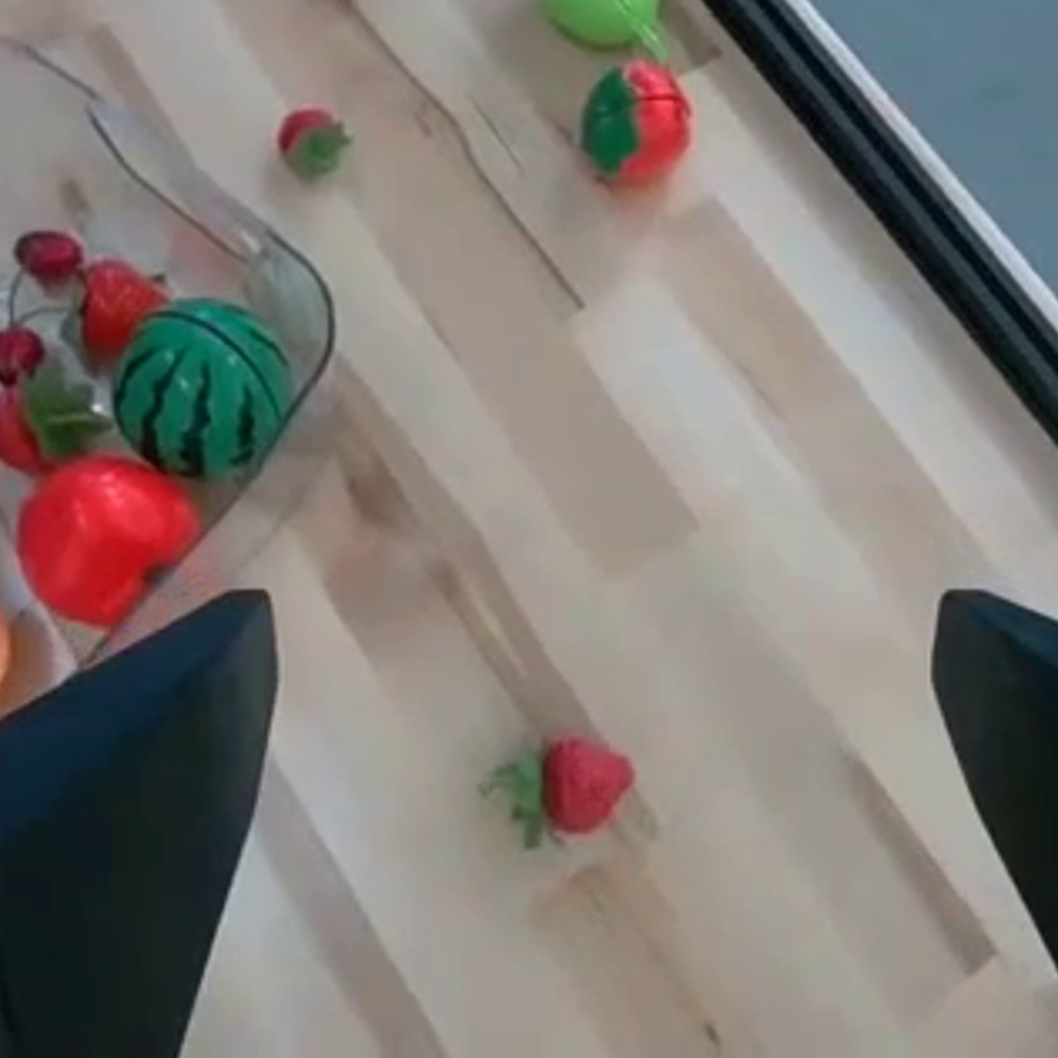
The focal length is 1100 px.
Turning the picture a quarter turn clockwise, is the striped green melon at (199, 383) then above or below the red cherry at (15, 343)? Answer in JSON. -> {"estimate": "below"}
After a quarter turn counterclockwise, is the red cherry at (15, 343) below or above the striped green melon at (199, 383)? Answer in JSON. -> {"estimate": "below"}
